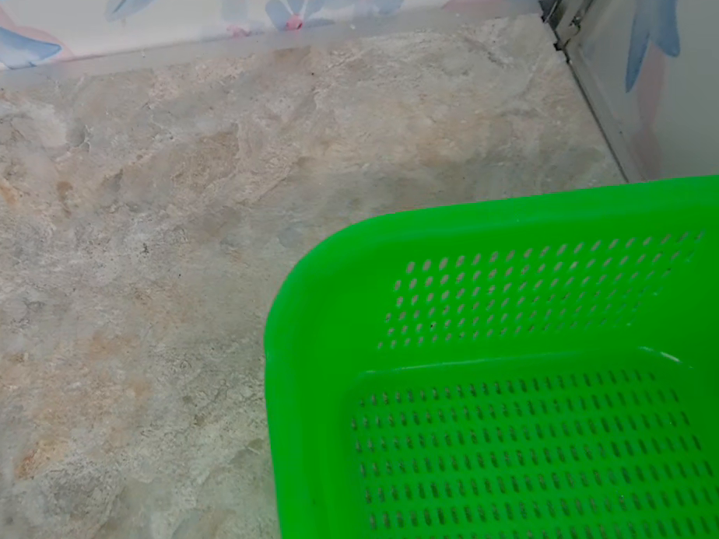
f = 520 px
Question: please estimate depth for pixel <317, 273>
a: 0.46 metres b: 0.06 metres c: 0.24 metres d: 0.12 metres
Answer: c

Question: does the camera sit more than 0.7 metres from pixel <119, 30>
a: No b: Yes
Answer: a

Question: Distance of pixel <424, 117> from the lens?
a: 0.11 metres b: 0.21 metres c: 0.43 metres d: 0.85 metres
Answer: c

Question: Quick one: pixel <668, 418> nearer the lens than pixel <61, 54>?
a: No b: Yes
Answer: b

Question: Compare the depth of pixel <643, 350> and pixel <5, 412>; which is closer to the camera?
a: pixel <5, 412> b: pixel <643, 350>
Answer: a

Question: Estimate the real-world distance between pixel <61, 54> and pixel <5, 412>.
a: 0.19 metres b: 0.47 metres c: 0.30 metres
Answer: c

